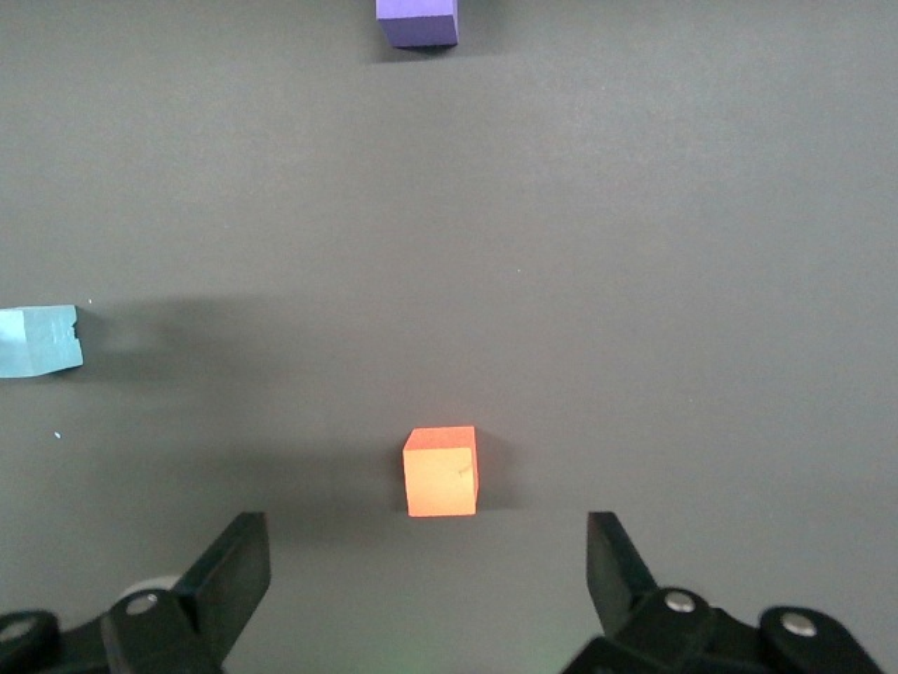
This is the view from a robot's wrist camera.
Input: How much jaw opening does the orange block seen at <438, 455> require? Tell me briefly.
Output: 6.3 cm
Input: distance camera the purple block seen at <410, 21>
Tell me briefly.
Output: It's roughly 43.4 cm from the lens.
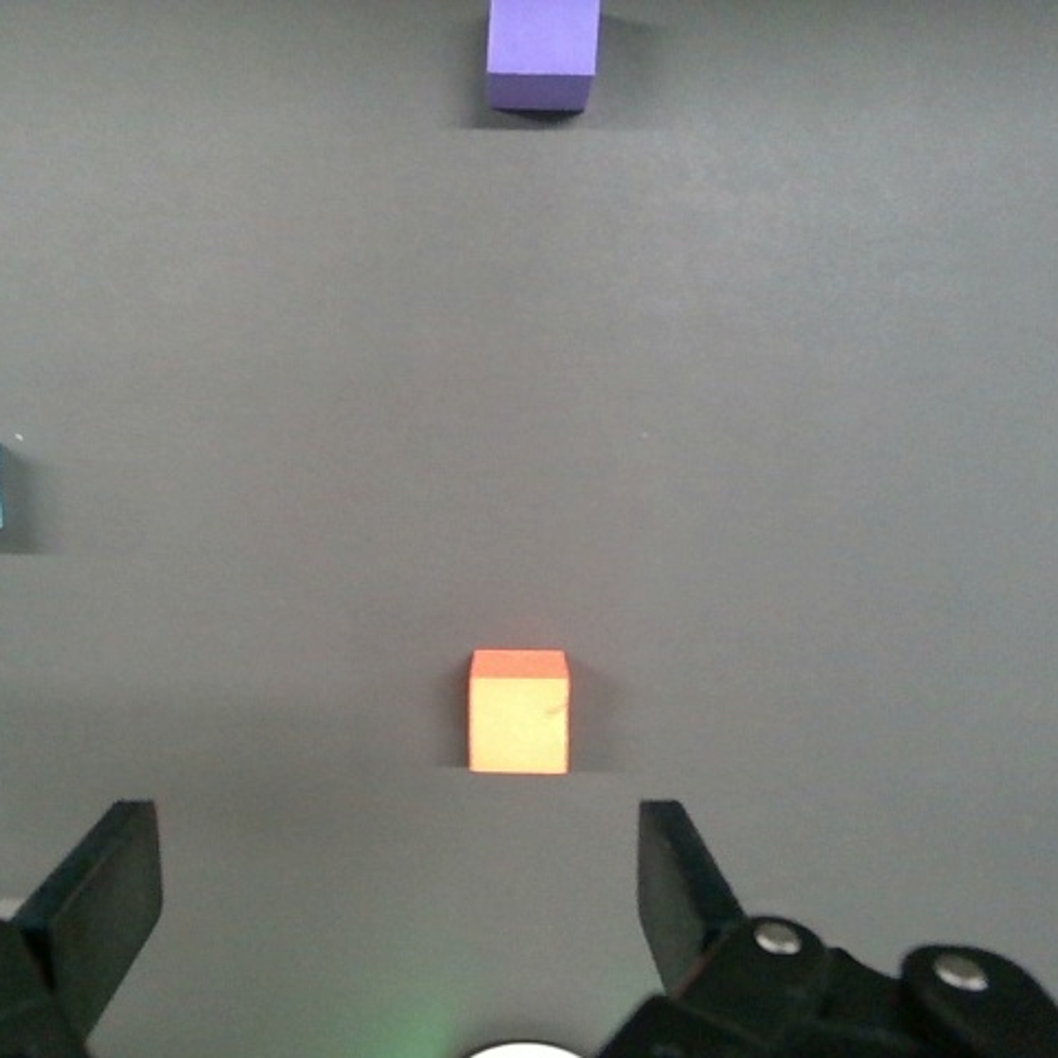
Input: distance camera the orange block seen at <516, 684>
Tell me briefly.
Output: It's roughly 53.2 cm from the lens.
